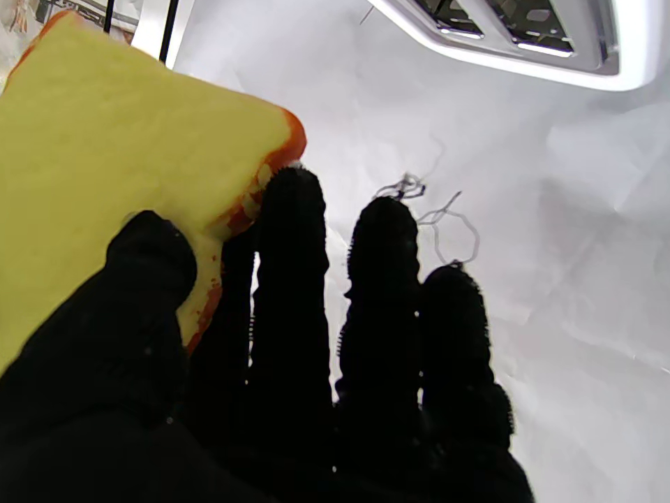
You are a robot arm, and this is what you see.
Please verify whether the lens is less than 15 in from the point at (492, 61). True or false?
true
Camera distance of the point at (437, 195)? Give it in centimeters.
That's 78.0 cm.
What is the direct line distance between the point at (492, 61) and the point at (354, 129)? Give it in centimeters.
It comes to 55.6 cm.
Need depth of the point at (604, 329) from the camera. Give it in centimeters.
That's 62.0 cm.
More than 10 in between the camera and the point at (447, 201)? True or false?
true
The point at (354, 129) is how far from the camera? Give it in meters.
0.772 m from the camera.
